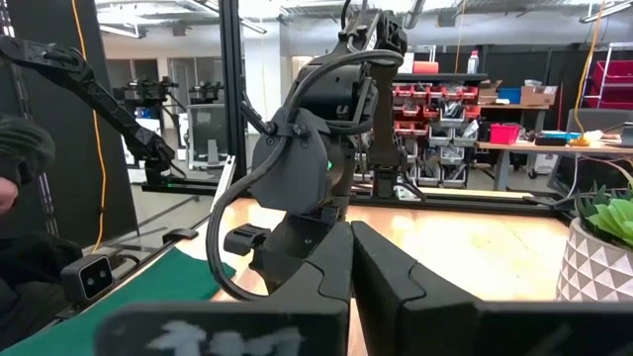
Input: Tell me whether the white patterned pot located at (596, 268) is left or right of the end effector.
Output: right
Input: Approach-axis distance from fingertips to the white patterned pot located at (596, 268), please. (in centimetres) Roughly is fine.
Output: about 15 cm
